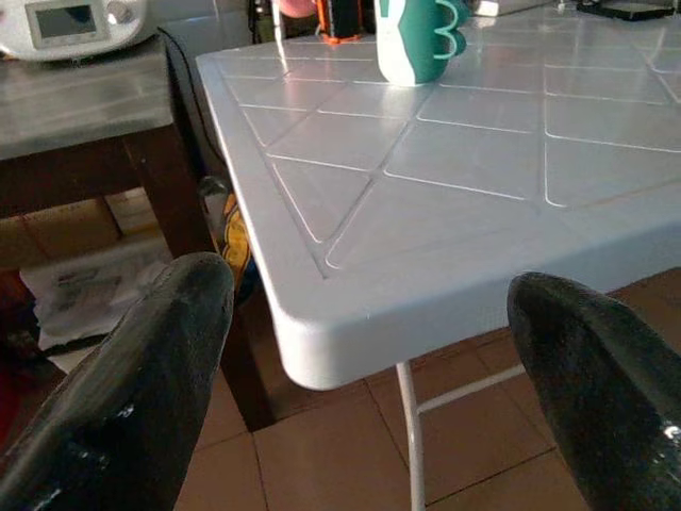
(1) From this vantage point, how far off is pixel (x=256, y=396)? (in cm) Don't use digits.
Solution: eighty-seven centimetres
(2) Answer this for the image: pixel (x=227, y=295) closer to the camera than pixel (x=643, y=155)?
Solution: yes
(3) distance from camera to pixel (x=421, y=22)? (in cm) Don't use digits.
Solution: forty centimetres
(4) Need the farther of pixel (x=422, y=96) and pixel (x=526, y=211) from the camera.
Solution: pixel (x=422, y=96)
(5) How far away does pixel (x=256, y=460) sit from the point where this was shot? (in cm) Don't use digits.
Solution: eighty-nine centimetres
